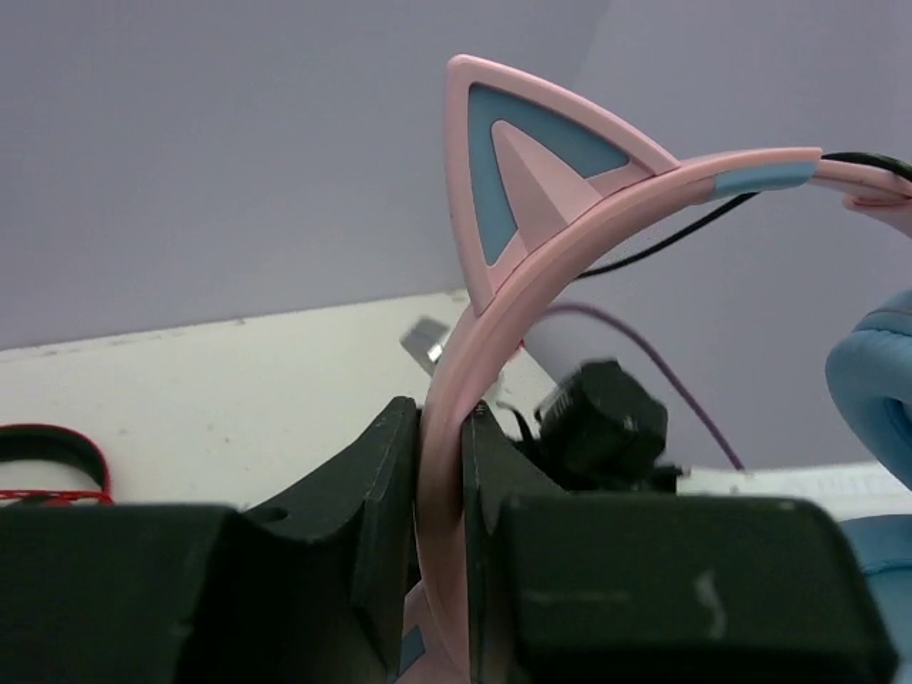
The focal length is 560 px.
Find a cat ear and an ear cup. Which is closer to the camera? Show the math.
Cat ear: pixel (536, 153), depth ≈ 11.9 cm
Ear cup: pixel (869, 366), depth ≈ 17.0 cm
Compare the depths: 11.9 < 17.0
Closer to the camera: cat ear
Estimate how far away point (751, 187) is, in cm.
12.1
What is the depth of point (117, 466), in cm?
57.8
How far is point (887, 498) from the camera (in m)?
0.317
